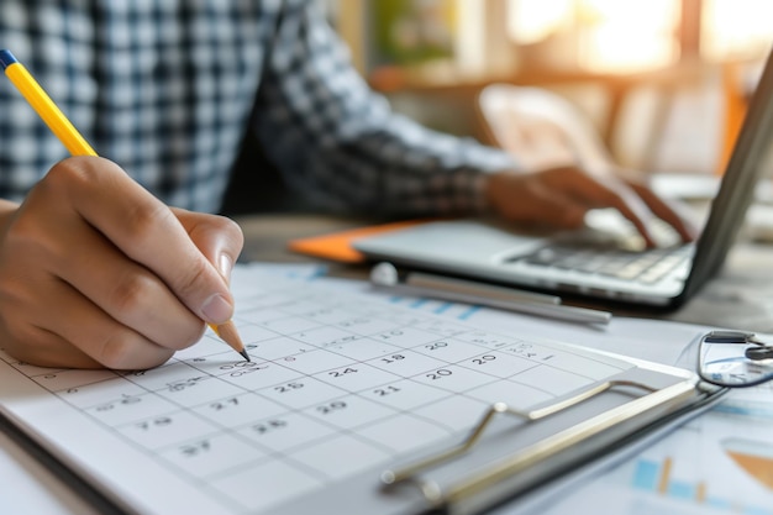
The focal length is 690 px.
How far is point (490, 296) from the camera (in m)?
0.487
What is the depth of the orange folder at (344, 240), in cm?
68.1
